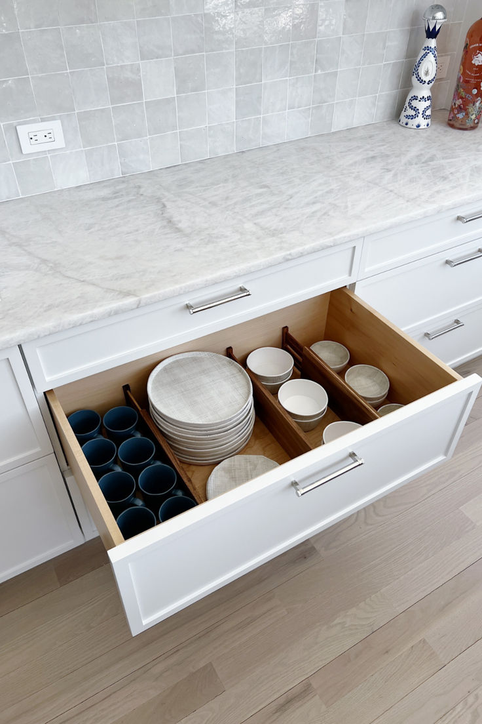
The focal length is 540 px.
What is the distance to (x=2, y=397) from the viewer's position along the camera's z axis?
103 centimetres

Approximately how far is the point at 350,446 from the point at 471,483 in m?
0.87

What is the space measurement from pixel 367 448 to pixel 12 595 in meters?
1.01

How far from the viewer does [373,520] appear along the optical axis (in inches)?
60.5

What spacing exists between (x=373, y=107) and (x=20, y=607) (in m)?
1.82

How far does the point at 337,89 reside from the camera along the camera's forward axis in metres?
1.68

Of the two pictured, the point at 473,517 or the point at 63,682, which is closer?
the point at 63,682

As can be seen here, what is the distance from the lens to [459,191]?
1.40m

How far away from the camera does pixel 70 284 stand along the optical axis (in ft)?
3.51

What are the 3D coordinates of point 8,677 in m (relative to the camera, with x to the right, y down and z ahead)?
(-0.54, 0.73, 1.24)

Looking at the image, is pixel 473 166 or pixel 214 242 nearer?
pixel 214 242

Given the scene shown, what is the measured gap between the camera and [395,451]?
109 cm

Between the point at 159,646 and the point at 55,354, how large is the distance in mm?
760

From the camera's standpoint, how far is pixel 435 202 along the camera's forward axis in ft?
4.44

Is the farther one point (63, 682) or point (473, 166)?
point (473, 166)

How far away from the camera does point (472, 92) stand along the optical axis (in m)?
1.71

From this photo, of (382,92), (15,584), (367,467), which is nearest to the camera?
(367,467)

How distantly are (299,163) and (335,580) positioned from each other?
1.15m

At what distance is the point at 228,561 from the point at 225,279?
56 cm

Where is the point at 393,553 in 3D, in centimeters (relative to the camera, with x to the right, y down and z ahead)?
(41, 52, 146)

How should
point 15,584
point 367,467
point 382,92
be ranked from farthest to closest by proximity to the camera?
point 382,92
point 15,584
point 367,467

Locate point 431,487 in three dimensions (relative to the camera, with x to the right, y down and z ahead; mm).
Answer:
(578, 380, 1627)

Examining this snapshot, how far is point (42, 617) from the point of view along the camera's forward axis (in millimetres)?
1345
